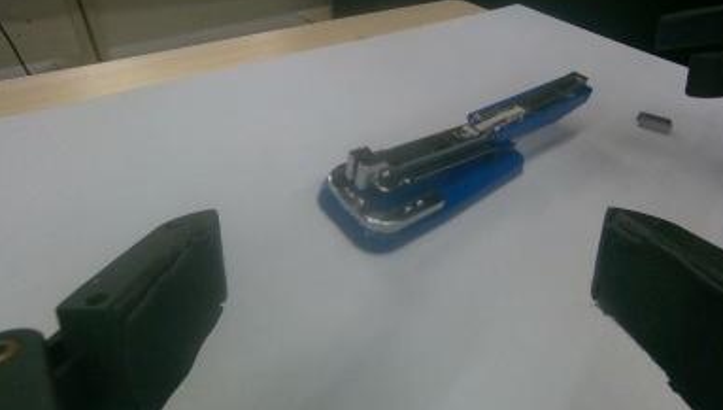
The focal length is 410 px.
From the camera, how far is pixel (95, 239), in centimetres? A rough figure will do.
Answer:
Close to 20 cm.
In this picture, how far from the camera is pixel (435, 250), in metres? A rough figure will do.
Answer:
That's 0.21 m.
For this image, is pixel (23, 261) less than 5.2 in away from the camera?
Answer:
no
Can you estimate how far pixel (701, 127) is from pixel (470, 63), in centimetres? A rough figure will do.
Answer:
Just about 20 cm.
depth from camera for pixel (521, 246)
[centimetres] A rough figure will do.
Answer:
Close to 22 cm.
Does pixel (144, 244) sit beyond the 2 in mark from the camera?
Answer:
yes
